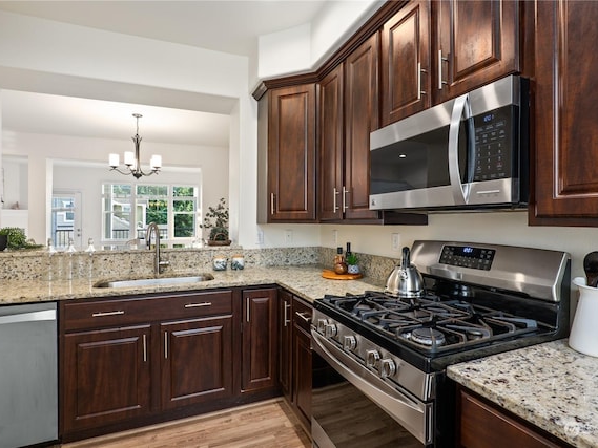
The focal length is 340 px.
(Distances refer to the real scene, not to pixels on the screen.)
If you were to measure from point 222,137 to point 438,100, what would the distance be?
475cm

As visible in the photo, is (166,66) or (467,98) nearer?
(467,98)

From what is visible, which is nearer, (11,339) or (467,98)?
(467,98)

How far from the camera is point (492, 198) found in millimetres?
1118

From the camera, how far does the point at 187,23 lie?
2.41 meters

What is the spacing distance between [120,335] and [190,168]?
5.14m

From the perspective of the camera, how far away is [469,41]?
1235 mm

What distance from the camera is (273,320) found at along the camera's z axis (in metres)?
2.34

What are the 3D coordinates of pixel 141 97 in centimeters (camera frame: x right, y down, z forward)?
(-130, -105, 285)

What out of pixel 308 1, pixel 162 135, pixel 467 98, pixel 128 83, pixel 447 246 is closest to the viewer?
pixel 467 98

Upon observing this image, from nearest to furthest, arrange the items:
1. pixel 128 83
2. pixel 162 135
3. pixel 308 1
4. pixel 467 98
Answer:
pixel 467 98 < pixel 308 1 < pixel 128 83 < pixel 162 135

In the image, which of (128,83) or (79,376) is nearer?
(79,376)

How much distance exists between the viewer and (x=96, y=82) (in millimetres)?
2553

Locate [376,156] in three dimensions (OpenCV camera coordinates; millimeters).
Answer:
(402, -347, 1753)

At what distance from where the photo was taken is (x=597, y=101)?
0.88 m

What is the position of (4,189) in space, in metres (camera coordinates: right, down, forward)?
(-5.72, -0.67, 6.76)

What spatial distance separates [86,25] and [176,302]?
6.78 ft

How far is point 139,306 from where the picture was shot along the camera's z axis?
2.06 m

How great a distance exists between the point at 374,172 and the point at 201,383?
5.60 feet

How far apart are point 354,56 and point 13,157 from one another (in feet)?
22.7

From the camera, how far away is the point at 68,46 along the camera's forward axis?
2.45 meters

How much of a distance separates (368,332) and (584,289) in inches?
27.7

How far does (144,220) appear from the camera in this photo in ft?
25.2
